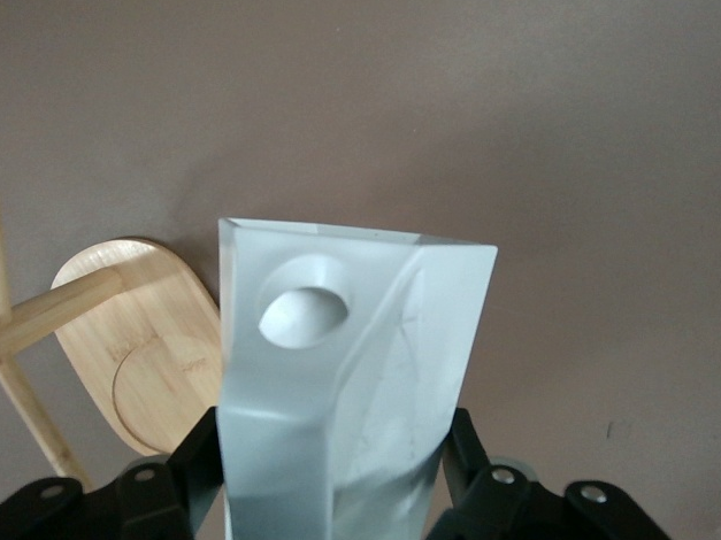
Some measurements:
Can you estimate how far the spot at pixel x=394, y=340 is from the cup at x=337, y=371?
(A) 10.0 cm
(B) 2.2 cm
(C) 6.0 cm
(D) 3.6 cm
(B)
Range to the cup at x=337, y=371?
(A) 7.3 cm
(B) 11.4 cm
(B)
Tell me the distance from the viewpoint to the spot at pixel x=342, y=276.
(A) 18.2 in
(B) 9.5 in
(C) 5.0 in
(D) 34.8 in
(C)
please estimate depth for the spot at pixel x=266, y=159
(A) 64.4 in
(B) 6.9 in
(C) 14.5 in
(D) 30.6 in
(C)
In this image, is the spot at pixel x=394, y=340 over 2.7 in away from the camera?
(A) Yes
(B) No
(A)
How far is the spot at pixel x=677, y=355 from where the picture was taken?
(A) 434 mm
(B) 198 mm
(A)
